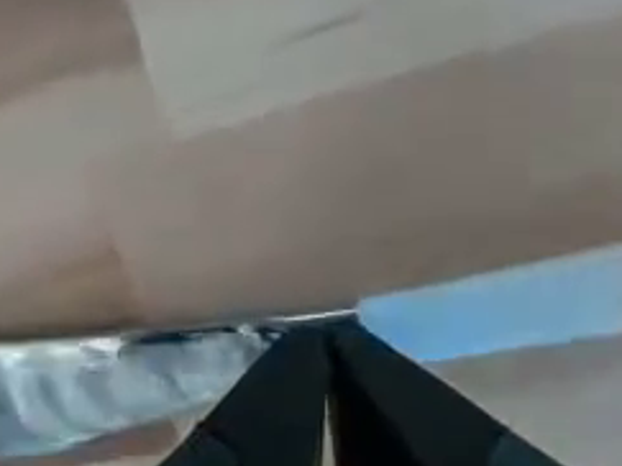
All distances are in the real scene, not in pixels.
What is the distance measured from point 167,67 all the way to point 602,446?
7.7cm

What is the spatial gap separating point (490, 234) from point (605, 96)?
0.072ft

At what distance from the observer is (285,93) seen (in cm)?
10.9

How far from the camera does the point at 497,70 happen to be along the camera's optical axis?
10.5 cm

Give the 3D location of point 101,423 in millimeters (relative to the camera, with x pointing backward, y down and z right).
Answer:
(-122, 28, -31)

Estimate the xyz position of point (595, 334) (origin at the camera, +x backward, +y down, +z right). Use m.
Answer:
(-0.109, 0.013, 0.036)

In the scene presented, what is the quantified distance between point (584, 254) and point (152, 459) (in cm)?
6.8

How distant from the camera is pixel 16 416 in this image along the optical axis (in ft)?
0.405

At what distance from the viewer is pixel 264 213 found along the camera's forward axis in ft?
0.371

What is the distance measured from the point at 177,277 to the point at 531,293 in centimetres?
4.8

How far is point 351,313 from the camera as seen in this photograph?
0.113 metres

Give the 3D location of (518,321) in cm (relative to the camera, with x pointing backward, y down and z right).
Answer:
(-10.9, 1.1, 2.6)

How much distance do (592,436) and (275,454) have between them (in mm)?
59

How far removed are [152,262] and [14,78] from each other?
0.033 metres

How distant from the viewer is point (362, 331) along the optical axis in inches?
4.24

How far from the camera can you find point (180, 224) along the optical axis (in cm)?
11.5

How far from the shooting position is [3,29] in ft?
0.371

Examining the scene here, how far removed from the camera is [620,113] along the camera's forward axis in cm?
10.5
